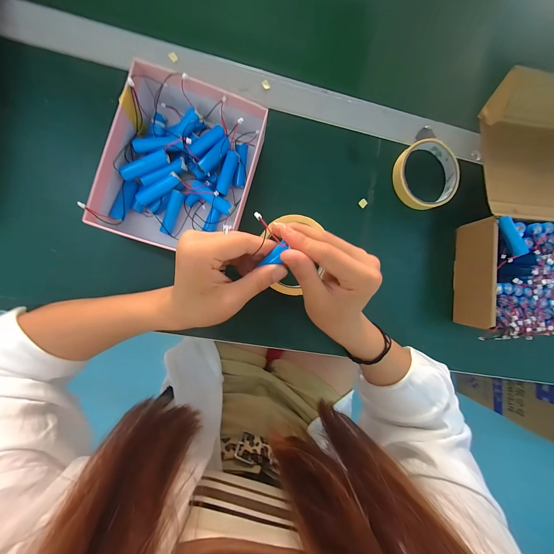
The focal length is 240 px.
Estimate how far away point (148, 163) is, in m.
0.247
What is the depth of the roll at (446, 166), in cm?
32.1
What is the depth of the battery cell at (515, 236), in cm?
28.1
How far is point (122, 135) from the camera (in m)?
0.233
